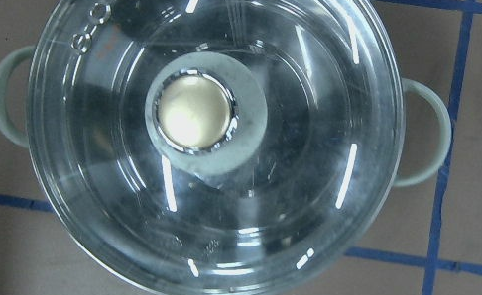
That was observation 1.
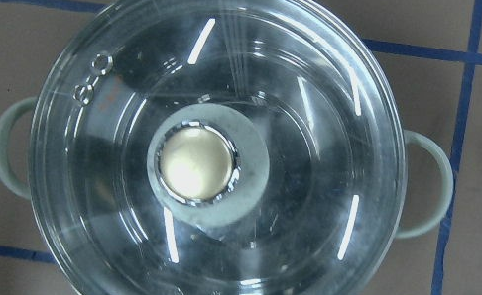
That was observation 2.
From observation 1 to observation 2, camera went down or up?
up
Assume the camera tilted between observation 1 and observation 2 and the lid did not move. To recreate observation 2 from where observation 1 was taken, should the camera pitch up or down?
up
